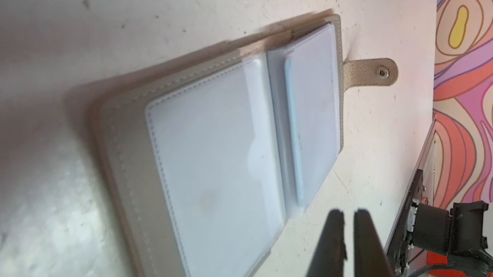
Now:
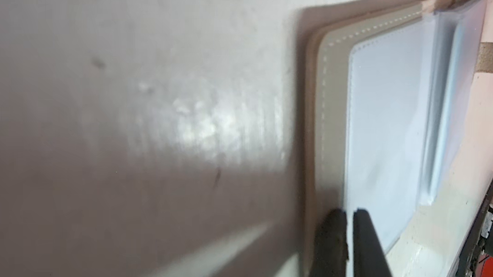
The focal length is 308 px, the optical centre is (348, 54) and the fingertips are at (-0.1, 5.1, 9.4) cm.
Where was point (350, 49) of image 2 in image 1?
[144, 106]
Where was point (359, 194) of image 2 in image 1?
[192, 222]
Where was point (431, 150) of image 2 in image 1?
[290, 167]
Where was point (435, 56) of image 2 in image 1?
[270, 89]
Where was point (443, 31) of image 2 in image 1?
[275, 67]
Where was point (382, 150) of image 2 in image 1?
[215, 179]
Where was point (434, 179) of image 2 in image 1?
[299, 191]
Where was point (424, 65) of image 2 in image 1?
[256, 99]
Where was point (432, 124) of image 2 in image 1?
[285, 144]
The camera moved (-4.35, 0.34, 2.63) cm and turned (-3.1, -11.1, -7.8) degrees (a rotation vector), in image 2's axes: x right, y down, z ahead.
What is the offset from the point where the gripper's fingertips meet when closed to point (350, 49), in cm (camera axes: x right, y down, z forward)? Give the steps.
Same point in image 1: (144, 106)
Lens distortion: small
Without the rotation = (144, 106) rotated by (3.1, 11.1, 7.8) degrees = (218, 63)
Parallax in x = 218 − 350 = -132 px
Pixels from centre = 218 − 348 = -130 px
Depth = (focal length × move right − pixels from centre × move ahead) / parallax = (308 × (-4.35) − (-130) × 2.63) / (-132) = (-1339.8 − (-341.9)) / (-132) = -997.9 / (-132) = 7.6 cm
Right of the camera = (x − centre x) × depth / focal length = (350 − 348) × 7.6 / 308 = 0.0 cm
Down from the camera = (y − centre y) × depth / focal length = (49 − 54) × 7.6 / 308 = -0.1 cm
Offset = (right, down, depth) − fingertips = (0.0, -0.1, 7.6) − (-0.1, 5.1, 9.4) = (0.1, -5.2, -1.8) cm
Between the fingers? no
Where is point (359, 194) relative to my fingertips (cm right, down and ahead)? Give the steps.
Same point in image 1: (192, 222)
Lens distortion: small
Without the rotation = (192, 222) rotated by (3.1, 11.1, 7.8) degrees = (246, 173)
Parallax in x = 246 − 359 = -113 px
Pixels from centre = 246 − 348 = -102 px
Depth = (focal length × move right − pixels from centre × move ahead) / parallax = (308 × (-4.35) − (-102) × 2.63) / (-113) = (-1339.8 − (-268.26)) / (-113) = -1071.54 / (-113) = 9.5 cm
Right of the camera ≈ 0.3 cm
Down from the camera ≈ 4.0 cm
Offset = (right, down, depth) − fingertips = (0.3, 4.0, 9.5) − (-0.1, 5.1, 9.4) = (0.4, -1.1, 0.1) cm
Between the fingers? maybe
